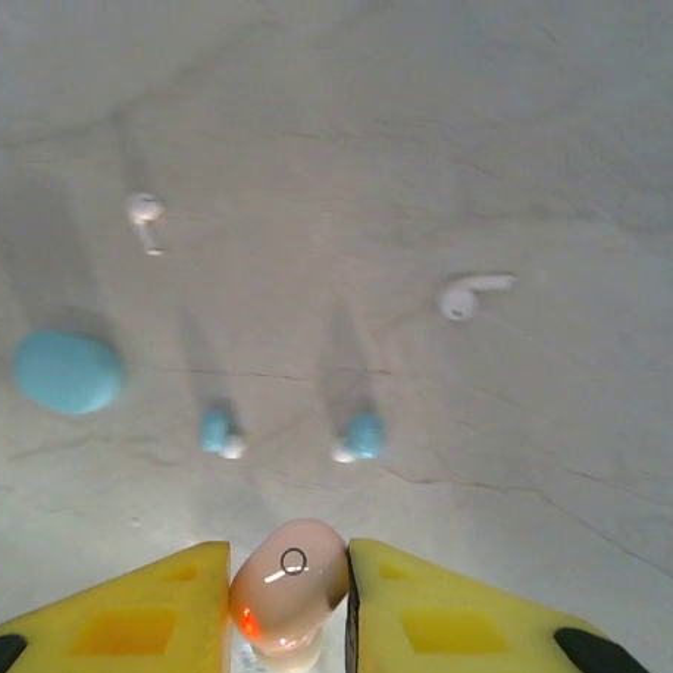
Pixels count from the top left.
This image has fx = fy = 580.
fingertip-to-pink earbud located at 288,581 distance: 0.010 m.
